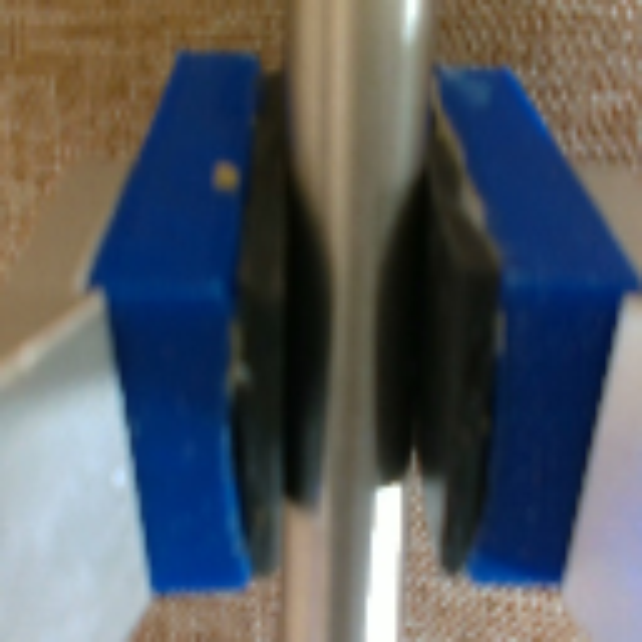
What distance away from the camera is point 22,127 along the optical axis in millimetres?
294

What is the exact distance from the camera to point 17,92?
0.292m
